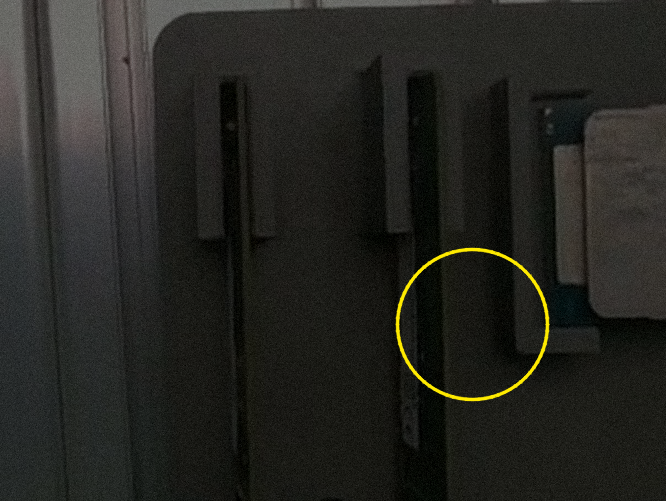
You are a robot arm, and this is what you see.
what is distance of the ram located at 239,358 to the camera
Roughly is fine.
The distance from the camera to the ram located at 239,358 is 18 cm.
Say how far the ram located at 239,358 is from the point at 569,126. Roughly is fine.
The Euclidean distance from the ram located at 239,358 to the point at 569,126 measures 8 cm.
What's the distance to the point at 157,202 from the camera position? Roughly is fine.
The point at 157,202 appears at a camera distance of 19 cm.
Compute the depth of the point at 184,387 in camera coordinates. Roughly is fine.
The depth of the point at 184,387 is 19 cm.
